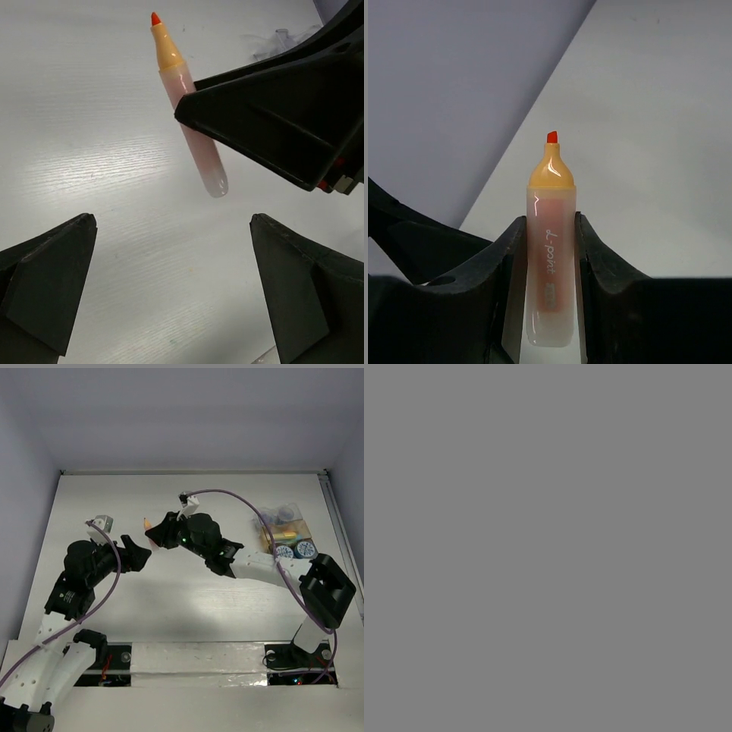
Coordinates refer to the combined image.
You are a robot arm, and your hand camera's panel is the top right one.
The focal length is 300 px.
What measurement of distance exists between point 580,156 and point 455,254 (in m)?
0.281

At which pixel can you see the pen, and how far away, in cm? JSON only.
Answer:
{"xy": [550, 227], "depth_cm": 14.3}

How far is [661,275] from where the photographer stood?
31.1 cm

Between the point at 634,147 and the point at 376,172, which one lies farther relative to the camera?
the point at 376,172

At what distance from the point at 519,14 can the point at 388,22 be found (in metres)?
0.216

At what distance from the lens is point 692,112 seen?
355mm

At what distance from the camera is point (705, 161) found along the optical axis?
0.322 meters

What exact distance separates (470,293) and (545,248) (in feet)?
0.286

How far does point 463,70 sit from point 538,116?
0.502ft

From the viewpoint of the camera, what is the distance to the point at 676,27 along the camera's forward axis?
0.420 meters

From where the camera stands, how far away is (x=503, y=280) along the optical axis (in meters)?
0.083

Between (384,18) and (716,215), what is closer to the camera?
(716,215)

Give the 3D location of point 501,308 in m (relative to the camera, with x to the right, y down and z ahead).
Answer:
(-0.013, 0.033, 0.079)

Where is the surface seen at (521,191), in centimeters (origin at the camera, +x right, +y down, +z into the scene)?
(-4.8, 1.6, 52.0)

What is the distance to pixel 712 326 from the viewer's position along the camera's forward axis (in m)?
0.030

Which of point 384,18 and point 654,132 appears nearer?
point 654,132

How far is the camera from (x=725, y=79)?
341 millimetres

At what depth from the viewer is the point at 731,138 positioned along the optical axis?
1.025 ft
